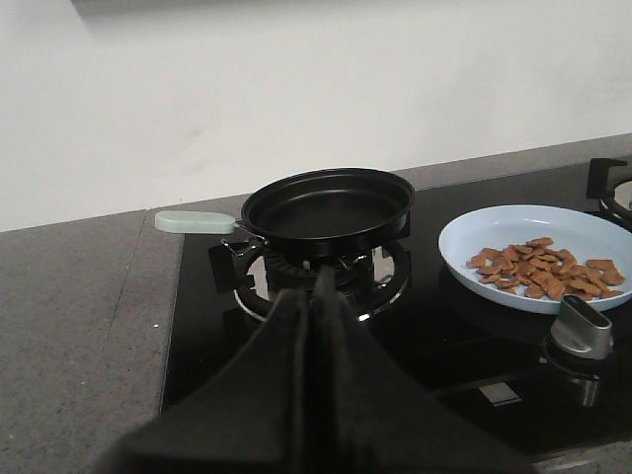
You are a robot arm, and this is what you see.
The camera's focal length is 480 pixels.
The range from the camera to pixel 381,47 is 684 mm.
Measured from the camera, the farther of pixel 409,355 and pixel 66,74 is pixel 66,74.
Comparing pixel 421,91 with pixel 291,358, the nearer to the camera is pixel 291,358.
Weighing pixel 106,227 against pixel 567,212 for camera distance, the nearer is pixel 567,212.
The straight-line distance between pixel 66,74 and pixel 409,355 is 542 mm.
